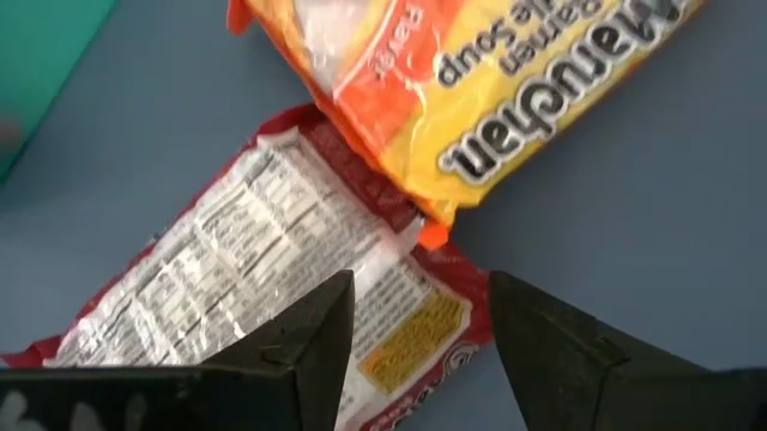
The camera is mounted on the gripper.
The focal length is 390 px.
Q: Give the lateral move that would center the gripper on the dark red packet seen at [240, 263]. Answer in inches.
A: Left: 2.2 inches.
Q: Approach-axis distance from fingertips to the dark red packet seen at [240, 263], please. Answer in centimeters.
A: Roughly 1.3 centimeters.
